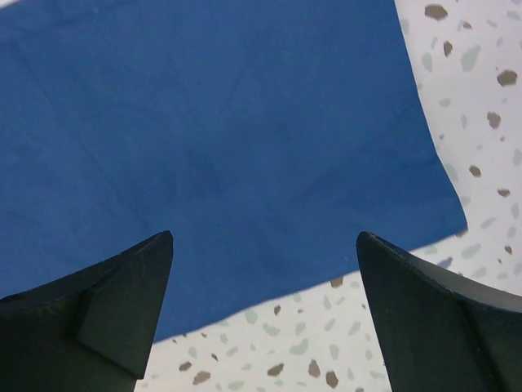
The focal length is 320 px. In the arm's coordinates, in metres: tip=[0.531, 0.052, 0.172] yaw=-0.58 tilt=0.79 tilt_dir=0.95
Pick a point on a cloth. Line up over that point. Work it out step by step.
Cloth: pixel (253, 128)
Going straight down, the gripper lands at: (259, 206)
Error right in the picture ≈ -0.006 m
Error up in the picture ≈ 0.069 m
Picture right, in the arm's axes = (cos(yaw), sin(yaw)) = (cos(-0.58), sin(-0.58)) = (0.836, -0.548)
Picture up, in the arm's axes = (-sin(yaw), cos(yaw)) = (0.548, 0.836)
Move = error right × picture right + error up × picture up = -0.006 × (0.836, -0.548) + 0.069 × (0.548, 0.836) = (0.033, 0.061) m
Target = tip + move = (0.531, 0.052) + (0.033, 0.061) = (0.564, 0.113) m
Length of the move = √(0.033² + 0.061²) = 0.069 m
Already lined up (within 0.02 m)? 0.069 ≥ 0.02, so no
